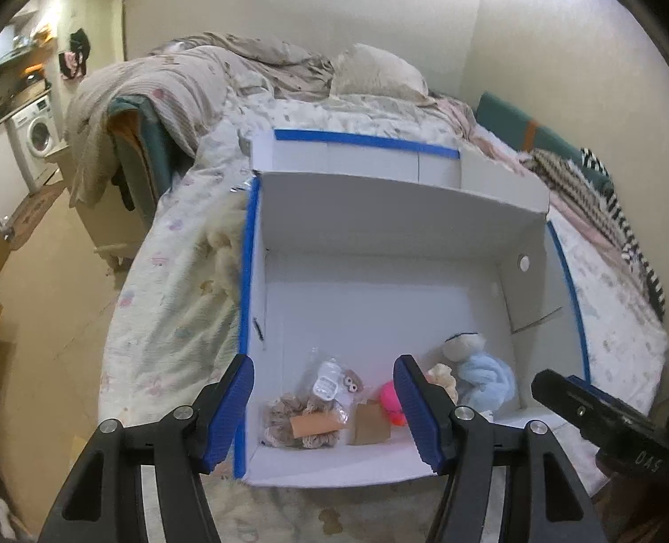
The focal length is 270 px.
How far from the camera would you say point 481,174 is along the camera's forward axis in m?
0.400

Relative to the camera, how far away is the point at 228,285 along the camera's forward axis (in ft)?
0.949

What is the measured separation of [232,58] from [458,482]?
1264mm

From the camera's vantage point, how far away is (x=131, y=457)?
0.052m

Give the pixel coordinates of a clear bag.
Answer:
(329, 380)

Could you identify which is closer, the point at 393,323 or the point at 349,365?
the point at 349,365

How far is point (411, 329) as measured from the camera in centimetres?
29.7

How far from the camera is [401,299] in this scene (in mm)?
312

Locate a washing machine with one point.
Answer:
[38,133]

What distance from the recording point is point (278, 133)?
0.405 m

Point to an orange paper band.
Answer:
[302,422]

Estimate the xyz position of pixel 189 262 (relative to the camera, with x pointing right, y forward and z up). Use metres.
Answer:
(-0.189, 0.324, 0.013)

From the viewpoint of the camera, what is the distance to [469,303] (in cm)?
32.4

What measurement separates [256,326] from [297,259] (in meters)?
0.122

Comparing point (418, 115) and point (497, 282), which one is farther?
point (418, 115)

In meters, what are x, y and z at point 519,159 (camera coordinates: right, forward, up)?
(0.817, 0.935, 0.505)

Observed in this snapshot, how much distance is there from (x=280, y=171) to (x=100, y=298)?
104.0cm

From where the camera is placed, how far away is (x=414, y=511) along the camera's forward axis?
18.2cm

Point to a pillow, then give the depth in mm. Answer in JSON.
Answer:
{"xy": [378, 73], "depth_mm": 917}

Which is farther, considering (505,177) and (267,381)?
(505,177)

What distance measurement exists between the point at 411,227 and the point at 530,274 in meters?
0.181

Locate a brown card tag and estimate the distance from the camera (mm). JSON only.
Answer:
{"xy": [371, 424], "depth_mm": 235}
